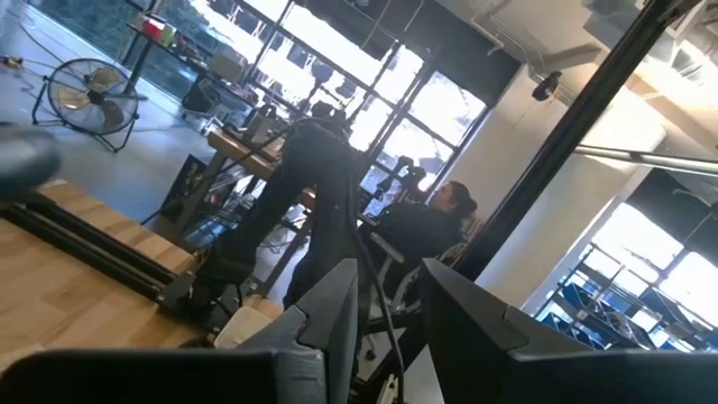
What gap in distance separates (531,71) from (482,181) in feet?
4.796

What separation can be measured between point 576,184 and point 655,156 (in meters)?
1.204

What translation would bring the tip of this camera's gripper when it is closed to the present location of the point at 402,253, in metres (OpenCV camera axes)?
(0.243, 0.276, 2.148)

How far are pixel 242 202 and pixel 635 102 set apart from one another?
392.8 centimetres

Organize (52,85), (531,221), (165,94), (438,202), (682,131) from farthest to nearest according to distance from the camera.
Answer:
(531,221) → (165,94) → (682,131) → (52,85) → (438,202)

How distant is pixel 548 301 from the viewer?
4.419 metres

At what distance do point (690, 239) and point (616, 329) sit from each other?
4.882 feet

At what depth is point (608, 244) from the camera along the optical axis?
441.8 cm

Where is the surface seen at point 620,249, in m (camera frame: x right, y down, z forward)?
(3.191, 0.543, 4.419)

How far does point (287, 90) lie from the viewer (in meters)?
4.172

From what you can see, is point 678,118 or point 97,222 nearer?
point 97,222

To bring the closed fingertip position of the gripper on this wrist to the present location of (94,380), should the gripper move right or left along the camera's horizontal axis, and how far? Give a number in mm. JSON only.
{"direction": "left", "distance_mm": 35}

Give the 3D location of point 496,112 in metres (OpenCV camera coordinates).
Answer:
(1.714, -1.175, 4.592)

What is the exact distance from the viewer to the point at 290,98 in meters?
4.188

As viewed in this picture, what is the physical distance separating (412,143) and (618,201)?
2.455 m

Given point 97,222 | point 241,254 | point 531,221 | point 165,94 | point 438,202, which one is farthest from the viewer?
point 531,221

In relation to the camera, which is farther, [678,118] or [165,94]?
[165,94]

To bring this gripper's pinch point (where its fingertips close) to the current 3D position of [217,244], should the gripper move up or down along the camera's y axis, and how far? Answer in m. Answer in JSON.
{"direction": "down", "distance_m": 0.046}

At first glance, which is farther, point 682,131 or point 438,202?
point 682,131

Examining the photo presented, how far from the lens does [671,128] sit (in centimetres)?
350.6

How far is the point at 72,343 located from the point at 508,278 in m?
4.520

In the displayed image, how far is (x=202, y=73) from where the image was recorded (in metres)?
3.961

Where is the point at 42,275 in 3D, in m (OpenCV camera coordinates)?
(-0.483, 0.106, 0.543)

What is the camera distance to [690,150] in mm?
3495

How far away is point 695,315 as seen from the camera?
428.7 centimetres

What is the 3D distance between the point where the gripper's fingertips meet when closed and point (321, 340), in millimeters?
53

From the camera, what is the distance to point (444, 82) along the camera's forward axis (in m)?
4.553
